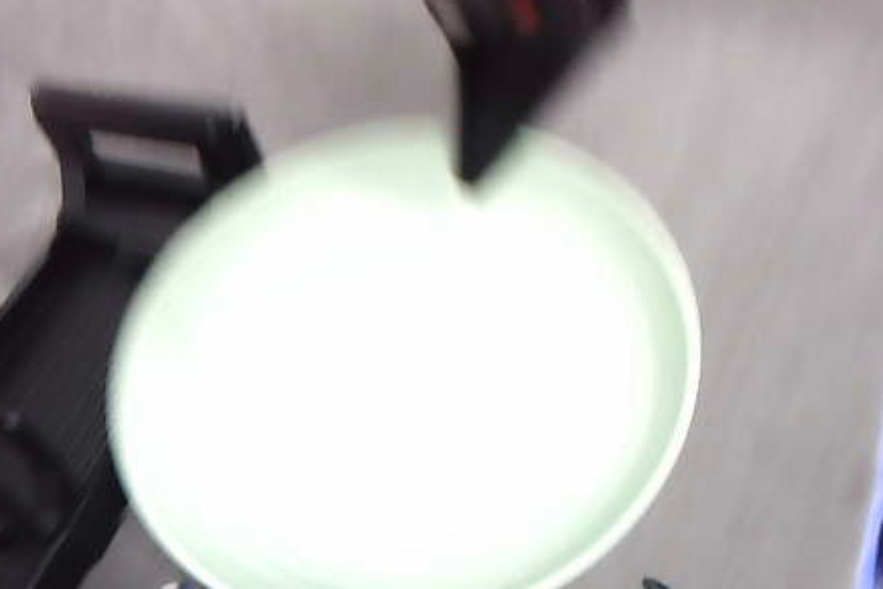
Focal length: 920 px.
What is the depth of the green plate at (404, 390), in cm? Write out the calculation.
Real span ≈ 19.0 cm
Edge pixels: (115, 351), (691, 410)
Span in the image = √((691 - 115)² + (410 - 351)²) = 579 px
Depth = focal length · real span / span in the image = 920 · 19.0 / 579 = 30.2 cm
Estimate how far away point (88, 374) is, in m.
0.436
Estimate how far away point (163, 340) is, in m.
0.322
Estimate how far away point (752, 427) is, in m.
0.355
